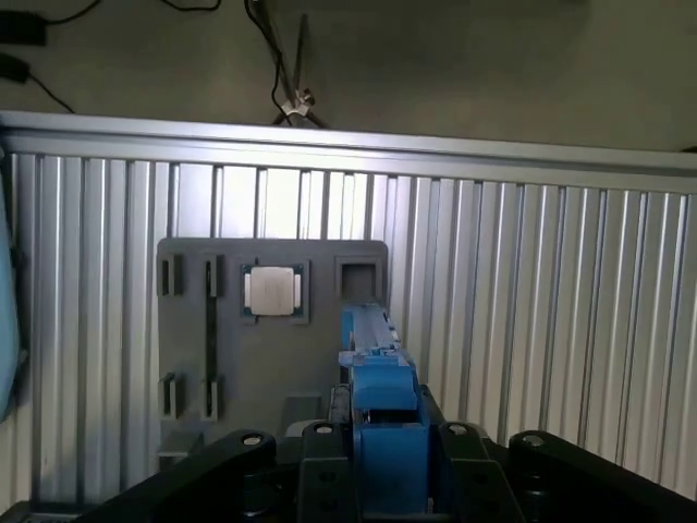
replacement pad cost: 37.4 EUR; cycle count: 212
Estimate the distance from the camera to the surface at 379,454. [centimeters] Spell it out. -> eleven centimetres
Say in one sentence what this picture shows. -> My black and blue gripper is over a grey fixture holding a computer processor, on a ridged metal surface.
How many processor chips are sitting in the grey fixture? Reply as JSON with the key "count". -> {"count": 1}
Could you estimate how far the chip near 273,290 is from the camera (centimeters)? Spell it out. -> thirty-seven centimetres
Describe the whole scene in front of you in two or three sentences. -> A grey fixture with slots and square recesses rests on a silvery, grooved metal surface, and a square processor chip sits in one of its recesses. My gripper, with black arms and blue parts, reaches in from the bottom of the view. Beyond the metal edge at the top there is a plain dull area with some black cables and a stand-like metal object.
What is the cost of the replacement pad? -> The replacement pad costs 37.4 EUR.
